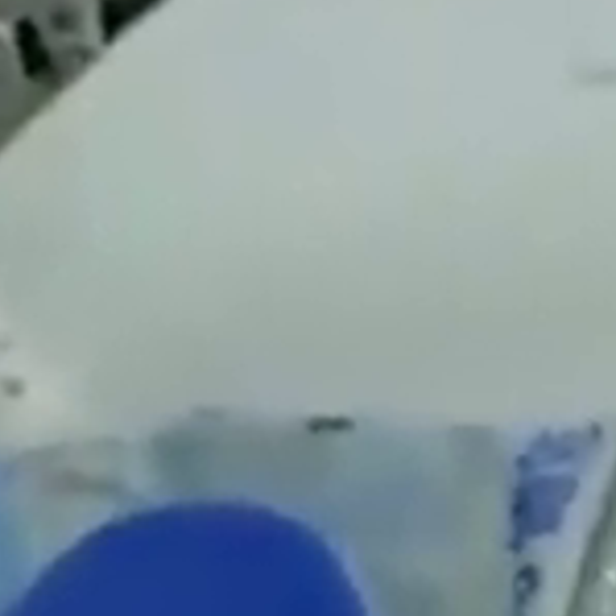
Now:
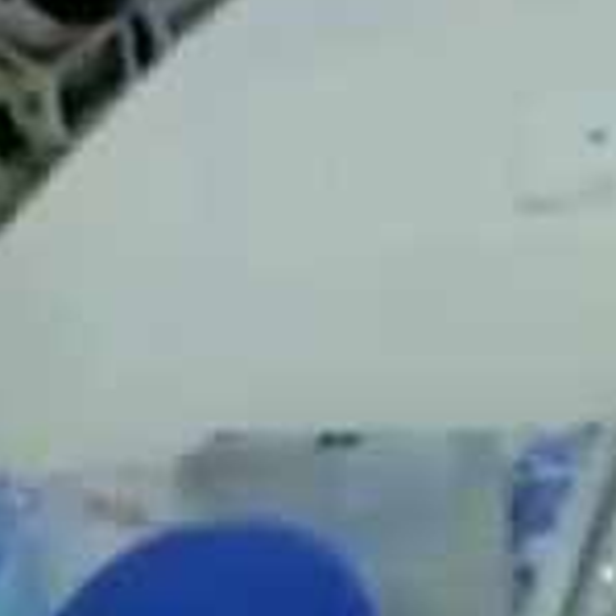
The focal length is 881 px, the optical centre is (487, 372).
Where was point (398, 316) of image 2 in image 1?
[463, 164]
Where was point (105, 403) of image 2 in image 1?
[157, 241]
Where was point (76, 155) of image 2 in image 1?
[124, 42]
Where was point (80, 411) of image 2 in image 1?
[130, 249]
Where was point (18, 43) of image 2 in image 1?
out of view
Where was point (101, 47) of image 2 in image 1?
out of view
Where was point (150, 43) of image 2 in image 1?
out of view
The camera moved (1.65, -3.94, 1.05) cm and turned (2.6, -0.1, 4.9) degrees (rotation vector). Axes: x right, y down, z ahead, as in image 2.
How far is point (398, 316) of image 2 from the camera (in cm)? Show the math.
In image 1: (463, 164)
Lens distortion: small
Without the rotation = (463, 164) rotated by (-2.6, 0.1, -4.9) degrees = (449, 208)
Shift in y = 208 - 316 = -108 px
Pixels from centre = 208 - 372 = -164 px
Depth = (focal length * move down - pixels from centre * move ahead) / shift = (881 * (-3.94) - (-164) * 1.05) / (-108) = (-3471.14 - (-172.2)) / (-108) = -3298.94 / (-108) = 30.5 cm
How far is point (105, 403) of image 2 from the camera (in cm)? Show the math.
In image 1: (157, 241)
Lens distortion: too large to triangulate
Depth by eye: about 33.7 cm
